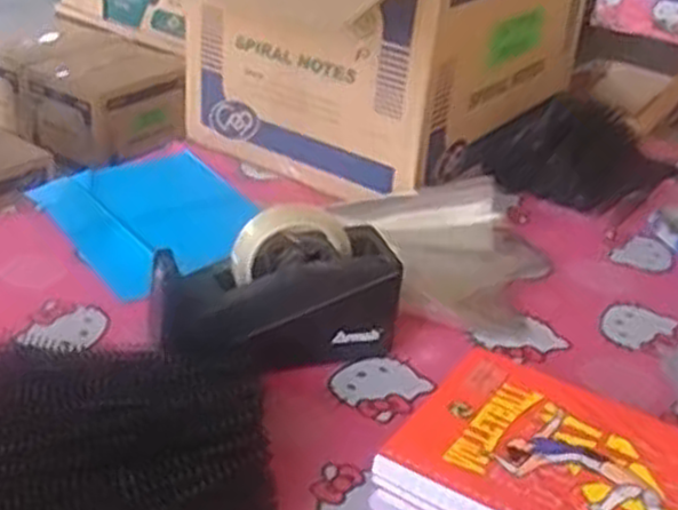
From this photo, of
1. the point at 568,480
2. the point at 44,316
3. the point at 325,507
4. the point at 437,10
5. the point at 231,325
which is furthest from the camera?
the point at 437,10

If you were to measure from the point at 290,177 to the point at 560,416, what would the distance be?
1.842ft

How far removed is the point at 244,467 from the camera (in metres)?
0.59

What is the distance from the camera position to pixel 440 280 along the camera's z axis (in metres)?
0.99

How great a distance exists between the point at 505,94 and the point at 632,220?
0.21m

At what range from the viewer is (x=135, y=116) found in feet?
9.49

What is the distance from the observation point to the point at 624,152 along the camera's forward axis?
1173 millimetres

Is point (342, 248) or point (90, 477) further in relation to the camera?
point (342, 248)

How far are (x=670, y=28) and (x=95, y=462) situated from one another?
6.678 feet

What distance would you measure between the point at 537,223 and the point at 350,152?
0.756ft

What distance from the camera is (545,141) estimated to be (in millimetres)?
1109

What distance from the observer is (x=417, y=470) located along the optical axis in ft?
1.75

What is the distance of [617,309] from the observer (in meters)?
0.89

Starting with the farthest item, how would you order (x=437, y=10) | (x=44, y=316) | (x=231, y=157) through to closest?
(x=231, y=157), (x=437, y=10), (x=44, y=316)

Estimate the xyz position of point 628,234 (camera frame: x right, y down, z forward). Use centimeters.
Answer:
(32.2, -2.2, 103.2)

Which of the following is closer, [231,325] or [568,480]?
[568,480]

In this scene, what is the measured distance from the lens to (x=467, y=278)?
0.98 meters

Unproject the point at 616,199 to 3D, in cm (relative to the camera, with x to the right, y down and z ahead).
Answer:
(32.9, -6.5, 109.8)

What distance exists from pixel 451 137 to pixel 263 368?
41.5 centimetres

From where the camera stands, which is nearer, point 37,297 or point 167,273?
point 167,273

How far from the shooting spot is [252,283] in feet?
2.38

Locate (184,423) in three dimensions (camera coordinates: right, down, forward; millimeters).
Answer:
(-103, 113, 592)

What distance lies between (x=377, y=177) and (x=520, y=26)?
0.843ft
